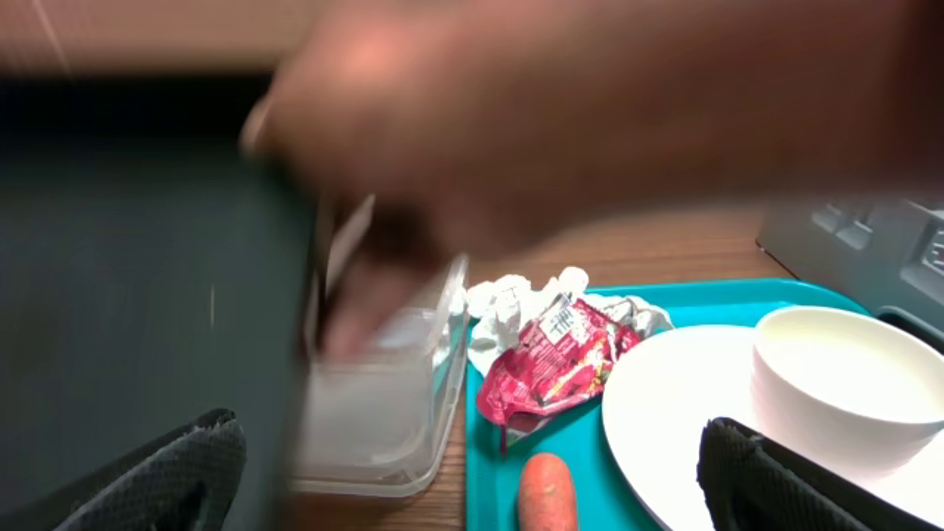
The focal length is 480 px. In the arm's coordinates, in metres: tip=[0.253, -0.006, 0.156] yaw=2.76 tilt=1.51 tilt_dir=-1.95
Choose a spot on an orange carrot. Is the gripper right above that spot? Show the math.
Orange carrot: pixel (546, 494)
Going straight down, the gripper lands: below the picture
Gap right in the picture ~ 0.031 m
Gap up in the picture ~ 0.084 m
Picture right, in the arm's axes = (cos(yaw), sin(yaw)) = (cos(2.76), sin(2.76)) = (-0.928, 0.372)
Picture up, in the arm's axes = (-sin(yaw), cos(yaw)) = (-0.372, -0.928)
Move = gap right * picture right + gap up * picture up = 0.031 * (-0.928, 0.372) + 0.084 * (-0.372, -0.928) = (-0.060, -0.066) m
Goal = tip + move = (0.253, -0.006) + (-0.060, -0.066) = (0.193, -0.072) m
Distance to move = sqrt((-0.060)**2 + (-0.066)**2) = 0.089 m
Lined up (within 0.02 m)? 0.089 >= 0.02, so no
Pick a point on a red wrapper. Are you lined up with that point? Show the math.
Red wrapper: pixel (553, 362)
Going straight down, the gripper lands: below the picture
Gap right in the picture ~ 0.049 m
Gap up in the picture ~ 0.182 m
Picture right, in the arm's axes = (cos(yaw), sin(yaw)) = (cos(2.76), sin(2.76)) = (-0.928, 0.372)
Picture up, in the arm's axes = (-sin(yaw), cos(yaw)) = (-0.372, -0.928)
Move = gap right * picture right + gap up * picture up = 0.049 * (-0.928, 0.372) + 0.182 * (-0.372, -0.928) = (-0.113, -0.151) m
Goal = tip + move = (0.253, -0.006) + (-0.113, -0.151) = (0.140, -0.157) m
Distance to move = sqrt((-0.113)**2 + (-0.151)**2) = 0.189 m
Lined up (within 0.02 m)? 0.189 >= 0.02, so no
